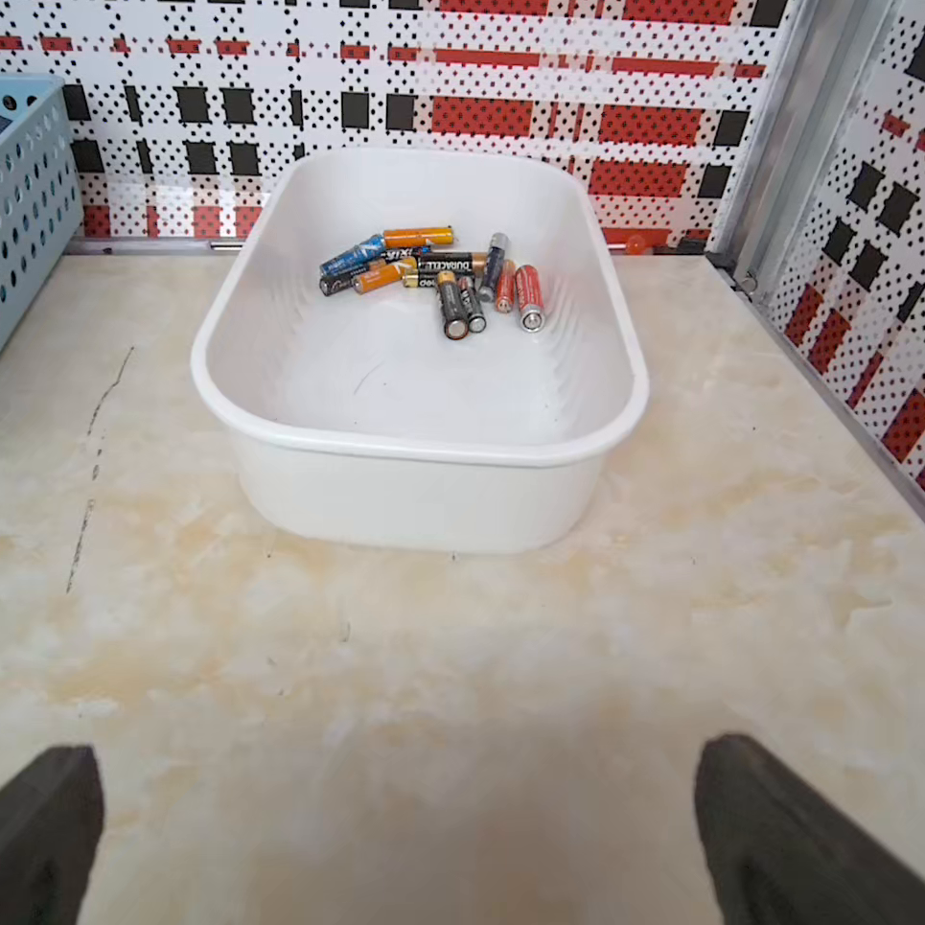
the brown battery near 528,292 side-to-side offset from the fingertips:
7.8 centimeters right.
the storage box near 342,448 distance (gripper tips):
12.5 centimeters.
forward gap from the fingertips along the gripper's pointing direction to the brown battery near 528,292:
31.0 centimeters.
